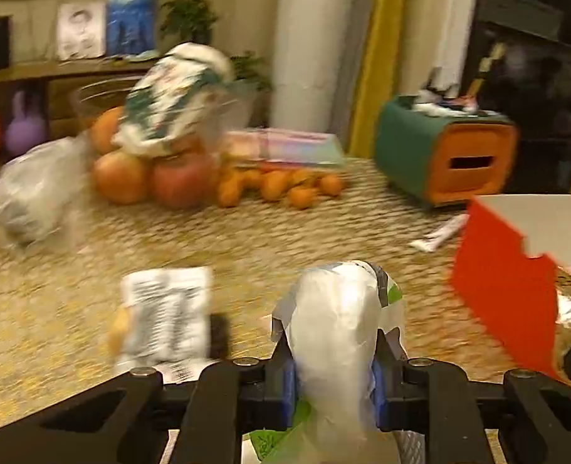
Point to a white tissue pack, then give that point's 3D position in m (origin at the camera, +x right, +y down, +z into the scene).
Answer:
[338, 330], at (0.013, 0.024, 0.115)

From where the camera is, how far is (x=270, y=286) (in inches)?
18.67

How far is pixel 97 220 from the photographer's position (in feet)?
1.837

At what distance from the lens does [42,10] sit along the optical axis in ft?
5.084

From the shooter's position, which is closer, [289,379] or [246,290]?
[289,379]

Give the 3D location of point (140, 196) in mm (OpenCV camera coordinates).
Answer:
(-190, -45, 593)

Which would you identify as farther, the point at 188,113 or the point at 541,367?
the point at 188,113

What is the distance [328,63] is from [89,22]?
38.76 inches

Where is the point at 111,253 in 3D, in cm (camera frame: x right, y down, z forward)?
(-19.6, 2.3, 50.2)

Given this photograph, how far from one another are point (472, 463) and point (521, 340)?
0.373 m

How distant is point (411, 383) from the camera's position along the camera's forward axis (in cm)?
9.7

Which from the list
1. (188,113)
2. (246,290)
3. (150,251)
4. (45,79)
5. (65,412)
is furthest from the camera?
(45,79)

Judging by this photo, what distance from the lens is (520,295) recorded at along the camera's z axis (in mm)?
381

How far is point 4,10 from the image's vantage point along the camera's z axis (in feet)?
4.826

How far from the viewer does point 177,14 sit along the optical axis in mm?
1654

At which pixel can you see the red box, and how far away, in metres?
(513,286), 0.391 metres

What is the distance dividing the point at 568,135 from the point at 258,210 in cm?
224.4

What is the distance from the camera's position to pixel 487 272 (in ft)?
1.407

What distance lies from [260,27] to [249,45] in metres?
0.087
